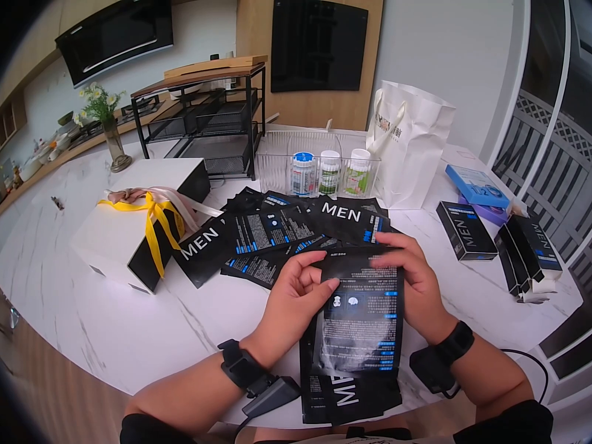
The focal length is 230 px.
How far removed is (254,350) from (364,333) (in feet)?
0.39

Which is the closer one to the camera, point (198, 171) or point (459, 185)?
point (198, 171)

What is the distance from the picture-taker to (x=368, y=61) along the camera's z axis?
1.19 meters

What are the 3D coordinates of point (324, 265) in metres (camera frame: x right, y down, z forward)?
(0.035, 0.053, 0.276)

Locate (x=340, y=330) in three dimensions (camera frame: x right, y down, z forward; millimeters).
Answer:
(48, 122, 232)

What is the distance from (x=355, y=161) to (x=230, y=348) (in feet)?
1.40

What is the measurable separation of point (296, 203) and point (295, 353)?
0.946 feet

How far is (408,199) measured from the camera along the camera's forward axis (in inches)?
18.10

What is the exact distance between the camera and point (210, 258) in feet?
1.22

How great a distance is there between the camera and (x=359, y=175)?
0.46m

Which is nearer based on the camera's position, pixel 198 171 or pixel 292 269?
pixel 292 269

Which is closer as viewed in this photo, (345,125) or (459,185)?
(459,185)

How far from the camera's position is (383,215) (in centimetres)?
45.0

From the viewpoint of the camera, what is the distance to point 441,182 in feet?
1.89

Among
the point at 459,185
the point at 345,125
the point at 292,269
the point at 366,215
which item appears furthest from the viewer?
the point at 345,125

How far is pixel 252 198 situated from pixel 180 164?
18.3cm

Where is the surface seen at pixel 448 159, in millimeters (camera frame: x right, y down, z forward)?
(591, -248, 719)

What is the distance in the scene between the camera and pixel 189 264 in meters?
0.36

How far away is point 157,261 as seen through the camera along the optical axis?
305 millimetres

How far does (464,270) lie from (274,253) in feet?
1.22

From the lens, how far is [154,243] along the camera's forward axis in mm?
302

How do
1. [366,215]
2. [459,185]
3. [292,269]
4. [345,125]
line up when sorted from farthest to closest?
[345,125]
[459,185]
[366,215]
[292,269]

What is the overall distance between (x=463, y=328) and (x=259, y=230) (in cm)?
35.5
